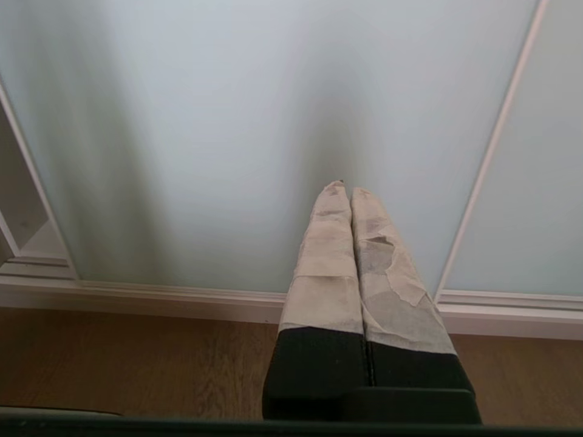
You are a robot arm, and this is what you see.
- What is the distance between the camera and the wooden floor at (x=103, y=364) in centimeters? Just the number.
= 81.7
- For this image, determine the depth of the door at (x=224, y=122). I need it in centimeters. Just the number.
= 64.0
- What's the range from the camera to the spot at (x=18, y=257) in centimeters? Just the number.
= 94.8
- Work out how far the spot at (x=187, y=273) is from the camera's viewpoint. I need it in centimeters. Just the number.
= 85.3
